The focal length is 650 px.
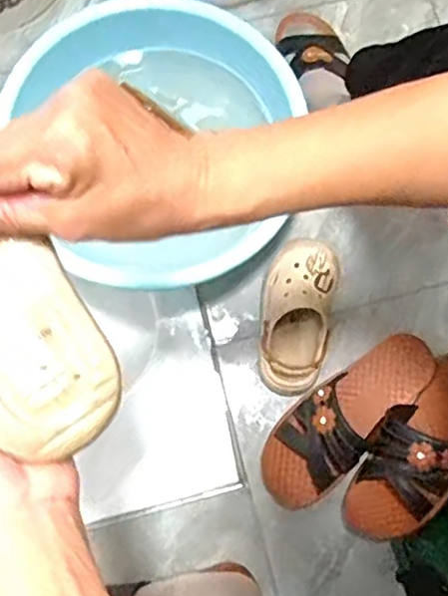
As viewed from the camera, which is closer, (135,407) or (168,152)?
(168,152)

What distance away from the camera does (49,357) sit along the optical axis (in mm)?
310

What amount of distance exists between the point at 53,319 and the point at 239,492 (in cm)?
45.9

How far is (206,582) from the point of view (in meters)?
0.640

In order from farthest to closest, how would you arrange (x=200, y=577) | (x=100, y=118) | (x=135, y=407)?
1. (x=135, y=407)
2. (x=200, y=577)
3. (x=100, y=118)

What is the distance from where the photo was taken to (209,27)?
2.280ft

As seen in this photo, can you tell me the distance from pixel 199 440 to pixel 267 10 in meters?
0.545

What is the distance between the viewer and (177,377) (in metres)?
0.750

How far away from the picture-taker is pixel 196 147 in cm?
31.1

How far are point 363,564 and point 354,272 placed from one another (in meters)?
0.321

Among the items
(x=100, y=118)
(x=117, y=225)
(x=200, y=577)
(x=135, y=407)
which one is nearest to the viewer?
(x=100, y=118)

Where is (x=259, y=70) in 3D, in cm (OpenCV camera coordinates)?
(4.0, -25.4, 70.3)

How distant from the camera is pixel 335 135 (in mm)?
303

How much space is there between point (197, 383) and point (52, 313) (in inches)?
17.61

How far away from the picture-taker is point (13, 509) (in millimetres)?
294

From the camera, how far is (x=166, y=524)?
2.328 ft

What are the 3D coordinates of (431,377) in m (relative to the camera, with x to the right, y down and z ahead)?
(0.229, 0.087, 0.714)

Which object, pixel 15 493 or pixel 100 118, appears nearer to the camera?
pixel 100 118

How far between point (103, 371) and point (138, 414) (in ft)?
1.425

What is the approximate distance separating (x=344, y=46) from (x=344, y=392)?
1.416 ft

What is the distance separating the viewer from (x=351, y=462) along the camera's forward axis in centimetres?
68.3

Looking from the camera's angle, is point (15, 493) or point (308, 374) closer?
point (15, 493)

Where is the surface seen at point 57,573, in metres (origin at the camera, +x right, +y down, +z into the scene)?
(-0.072, 0.120, 0.292)
